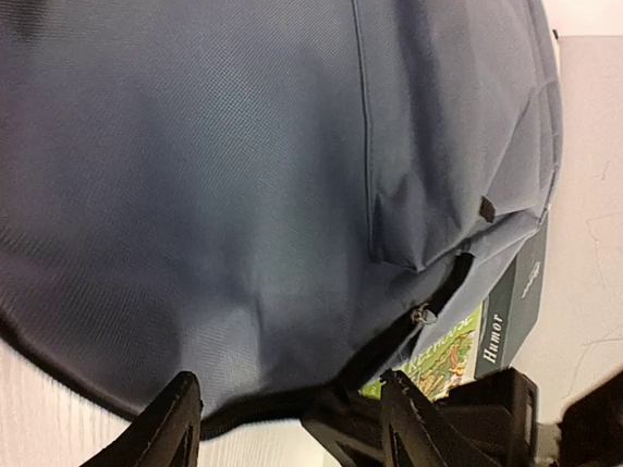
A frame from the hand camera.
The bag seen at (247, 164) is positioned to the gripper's left.
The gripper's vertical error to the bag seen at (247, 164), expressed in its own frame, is 0.04 m up.
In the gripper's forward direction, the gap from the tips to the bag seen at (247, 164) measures 0.07 m.
